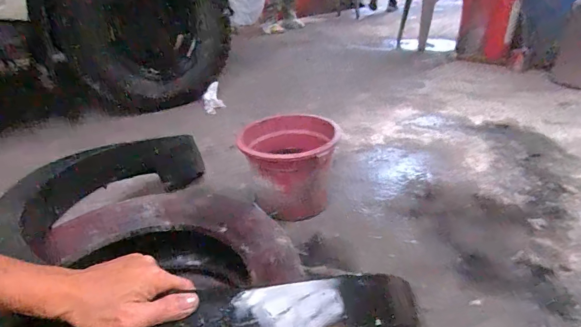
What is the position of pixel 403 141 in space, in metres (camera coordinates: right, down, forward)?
(0.456, -0.087, 1.451)

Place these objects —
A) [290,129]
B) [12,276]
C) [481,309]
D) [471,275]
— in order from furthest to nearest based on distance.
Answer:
[290,129] > [471,275] > [481,309] > [12,276]

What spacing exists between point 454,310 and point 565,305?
22.1 centimetres

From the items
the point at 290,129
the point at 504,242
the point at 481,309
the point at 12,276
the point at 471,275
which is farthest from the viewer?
the point at 290,129

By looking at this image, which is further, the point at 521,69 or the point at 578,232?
the point at 521,69

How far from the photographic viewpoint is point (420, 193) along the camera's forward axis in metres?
1.093

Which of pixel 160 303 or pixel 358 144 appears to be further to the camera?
pixel 358 144

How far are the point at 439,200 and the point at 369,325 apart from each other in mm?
790

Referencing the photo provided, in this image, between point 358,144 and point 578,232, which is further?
point 358,144

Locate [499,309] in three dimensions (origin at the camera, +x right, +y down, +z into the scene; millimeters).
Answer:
(415, 289, 714)

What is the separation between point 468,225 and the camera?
0.952 meters

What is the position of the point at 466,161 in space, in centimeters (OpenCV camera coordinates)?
(62.3, -0.7, 127.4)

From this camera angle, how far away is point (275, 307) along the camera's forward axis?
0.356 meters

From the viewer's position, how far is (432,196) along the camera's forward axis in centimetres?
107.6

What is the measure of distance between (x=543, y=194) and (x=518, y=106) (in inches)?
31.68

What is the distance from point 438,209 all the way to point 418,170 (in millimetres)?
235

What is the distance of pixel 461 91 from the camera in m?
1.939

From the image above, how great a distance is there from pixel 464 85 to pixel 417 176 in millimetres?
1065

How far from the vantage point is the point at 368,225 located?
3.152 feet

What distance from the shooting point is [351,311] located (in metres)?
0.359

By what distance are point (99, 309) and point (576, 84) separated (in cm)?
283.5

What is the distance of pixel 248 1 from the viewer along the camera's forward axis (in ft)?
7.240

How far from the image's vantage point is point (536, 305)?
0.717 metres
